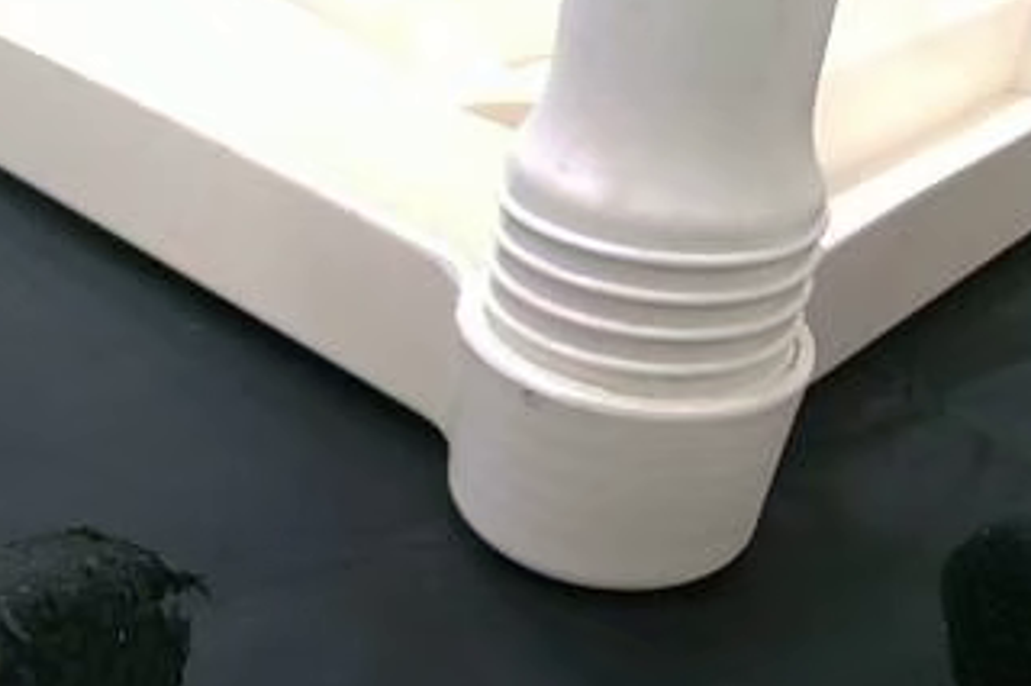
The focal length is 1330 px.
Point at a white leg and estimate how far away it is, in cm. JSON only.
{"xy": [636, 339], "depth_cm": 19.7}
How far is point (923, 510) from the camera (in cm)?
24.4
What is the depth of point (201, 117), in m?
0.266
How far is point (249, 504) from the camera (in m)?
0.232
